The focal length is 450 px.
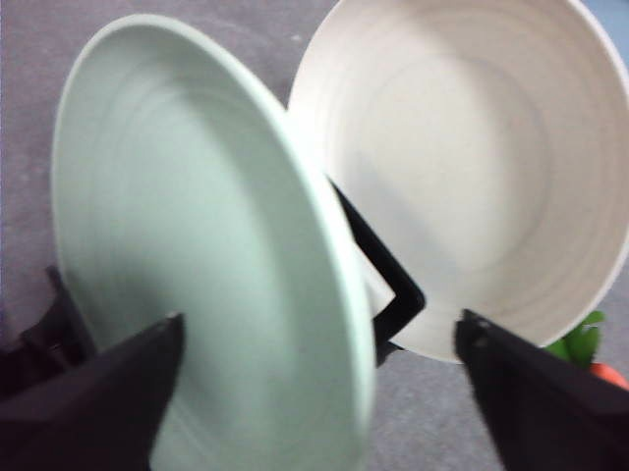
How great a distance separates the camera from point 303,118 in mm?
273

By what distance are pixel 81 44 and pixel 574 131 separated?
0.435 meters

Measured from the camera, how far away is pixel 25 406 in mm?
81

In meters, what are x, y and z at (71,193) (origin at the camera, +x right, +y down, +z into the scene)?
(-0.131, -0.022, 0.235)

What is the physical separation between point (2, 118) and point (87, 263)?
211 millimetres

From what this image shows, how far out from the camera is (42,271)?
278 millimetres

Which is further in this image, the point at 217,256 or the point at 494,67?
the point at 494,67

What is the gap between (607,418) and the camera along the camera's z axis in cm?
7.5

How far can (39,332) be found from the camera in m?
0.243

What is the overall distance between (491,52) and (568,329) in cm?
12.6

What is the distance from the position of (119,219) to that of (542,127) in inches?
7.89

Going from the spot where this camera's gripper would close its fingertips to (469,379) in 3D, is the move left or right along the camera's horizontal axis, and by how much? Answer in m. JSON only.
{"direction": "right", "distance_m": 0.041}

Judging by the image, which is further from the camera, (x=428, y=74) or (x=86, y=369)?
(x=428, y=74)

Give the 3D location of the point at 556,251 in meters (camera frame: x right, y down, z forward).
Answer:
(0.101, 0.007, 0.192)

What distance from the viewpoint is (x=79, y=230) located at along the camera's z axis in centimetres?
23.8

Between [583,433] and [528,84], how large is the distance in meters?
0.154

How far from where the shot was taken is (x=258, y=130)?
142 millimetres

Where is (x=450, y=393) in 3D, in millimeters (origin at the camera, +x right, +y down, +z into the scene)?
(83, 102, 288)

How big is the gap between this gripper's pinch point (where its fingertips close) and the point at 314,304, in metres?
0.009

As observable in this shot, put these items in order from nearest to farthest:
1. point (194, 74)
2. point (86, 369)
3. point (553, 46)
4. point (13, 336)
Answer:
point (86, 369)
point (194, 74)
point (553, 46)
point (13, 336)

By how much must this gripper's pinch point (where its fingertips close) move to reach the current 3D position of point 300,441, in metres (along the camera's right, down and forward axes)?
(-0.007, 0.041, 0.016)

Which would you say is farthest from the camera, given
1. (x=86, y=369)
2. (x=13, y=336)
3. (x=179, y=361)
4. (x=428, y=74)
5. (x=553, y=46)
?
(x=13, y=336)

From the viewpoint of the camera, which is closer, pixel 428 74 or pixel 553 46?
pixel 553 46

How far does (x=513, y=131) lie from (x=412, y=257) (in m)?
0.089

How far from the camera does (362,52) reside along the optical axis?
24.4cm

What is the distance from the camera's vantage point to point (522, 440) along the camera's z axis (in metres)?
0.099

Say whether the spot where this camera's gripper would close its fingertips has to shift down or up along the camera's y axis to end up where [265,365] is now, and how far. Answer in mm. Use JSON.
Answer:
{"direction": "down", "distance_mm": 21}
